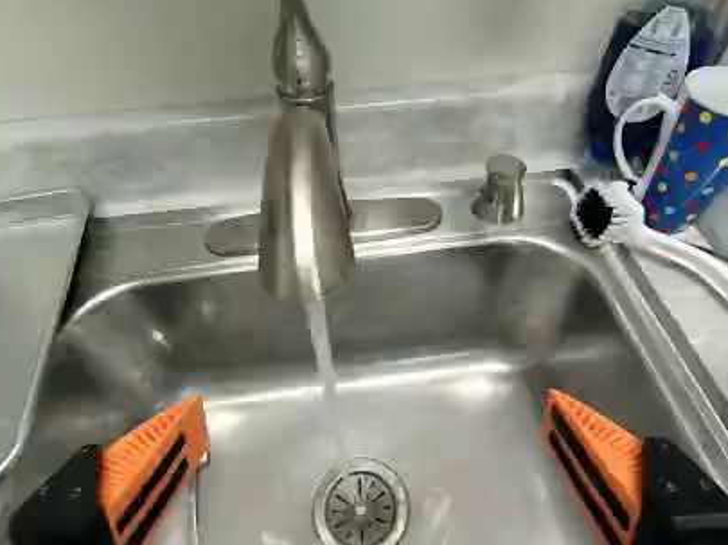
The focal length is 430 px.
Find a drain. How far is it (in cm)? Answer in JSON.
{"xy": [360, 511], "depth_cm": 51.8}
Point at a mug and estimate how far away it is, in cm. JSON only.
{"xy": [727, 110], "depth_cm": 34.9}
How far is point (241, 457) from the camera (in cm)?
53.6
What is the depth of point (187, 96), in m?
0.448
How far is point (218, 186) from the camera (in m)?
0.505
